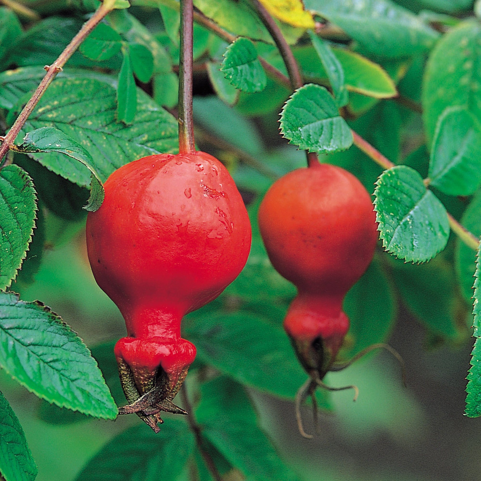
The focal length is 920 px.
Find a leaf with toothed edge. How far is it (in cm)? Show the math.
Pixel: (409, 215)
Edge pixels: (389, 169), (428, 259)
Apparent size = √((428 − 389)² + (259 − 169)²) = 98 px
Actual size ≈ 1.5 cm
Depth = focal length × actual size ÷ apparent size = 920 × 1.5 ÷ 98 = 14.1 cm
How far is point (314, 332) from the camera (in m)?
0.150
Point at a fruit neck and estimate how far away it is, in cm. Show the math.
Pixel: (316, 317)
Edge pixels: (285, 316), (347, 318)
Apparent size = √((347 − 285)² + (318 − 316)²) = 62 px
Actual size ≈ 1.0 cm
Depth = focal length × actual size ÷ apparent size = 920 × 1.0 ÷ 62 = 14.8 cm
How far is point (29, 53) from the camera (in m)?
0.165
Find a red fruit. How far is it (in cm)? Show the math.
Pixel: (165, 263)
Edge pixels: (142, 417), (180, 154)
Apparent size = √((180 − 142)² + (417 − 154)²) = 266 px
Actual size ≈ 3.6 cm
Depth = focal length × actual size ÷ apparent size = 920 × 3.6 ÷ 266 = 12.5 cm
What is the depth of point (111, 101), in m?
0.147
